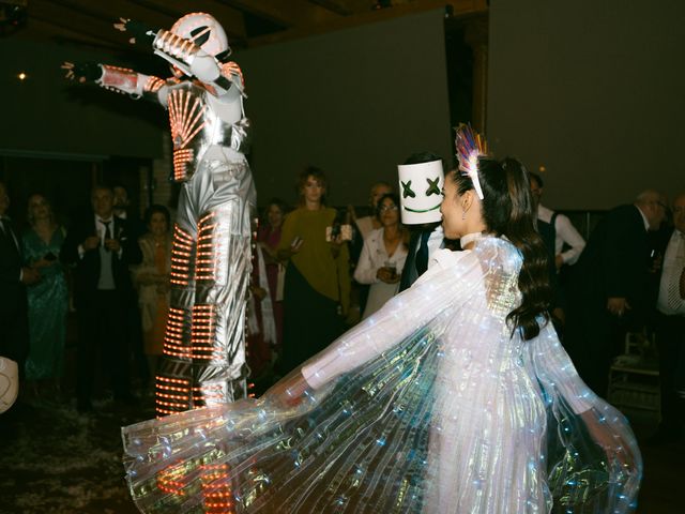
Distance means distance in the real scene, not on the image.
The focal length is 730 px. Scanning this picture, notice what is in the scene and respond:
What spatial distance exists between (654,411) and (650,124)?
194 cm

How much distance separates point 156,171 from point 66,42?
1720 millimetres

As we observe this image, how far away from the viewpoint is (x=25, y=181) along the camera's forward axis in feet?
25.0

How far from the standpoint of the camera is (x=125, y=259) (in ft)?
16.1

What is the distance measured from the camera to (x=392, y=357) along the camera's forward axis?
1854 millimetres

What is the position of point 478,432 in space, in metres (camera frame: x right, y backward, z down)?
(0.34, -1.80, 0.43)

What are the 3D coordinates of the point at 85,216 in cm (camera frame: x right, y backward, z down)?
(-171, -483, -27)

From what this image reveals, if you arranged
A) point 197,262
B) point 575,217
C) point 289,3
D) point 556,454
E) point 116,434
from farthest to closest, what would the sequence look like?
point 289,3 → point 575,217 → point 116,434 → point 197,262 → point 556,454

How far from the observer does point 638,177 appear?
16.3 feet

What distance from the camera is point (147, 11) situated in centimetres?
680

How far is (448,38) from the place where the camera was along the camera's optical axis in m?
5.82

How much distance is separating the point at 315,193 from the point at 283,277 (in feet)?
3.61

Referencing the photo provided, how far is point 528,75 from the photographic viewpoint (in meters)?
5.35

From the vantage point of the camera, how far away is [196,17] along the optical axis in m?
2.94

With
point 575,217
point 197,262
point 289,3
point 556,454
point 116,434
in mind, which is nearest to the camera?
point 556,454

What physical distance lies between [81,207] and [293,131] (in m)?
2.67

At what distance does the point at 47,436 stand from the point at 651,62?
4.39 m

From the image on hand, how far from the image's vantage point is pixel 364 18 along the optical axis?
247 inches

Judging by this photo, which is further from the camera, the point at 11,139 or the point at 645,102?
the point at 11,139

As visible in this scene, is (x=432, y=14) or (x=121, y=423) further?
(x=432, y=14)

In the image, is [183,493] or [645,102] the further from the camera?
[645,102]

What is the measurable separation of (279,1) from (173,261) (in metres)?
4.41

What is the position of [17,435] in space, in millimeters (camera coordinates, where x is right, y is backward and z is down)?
(-1829, -4090, 1003)
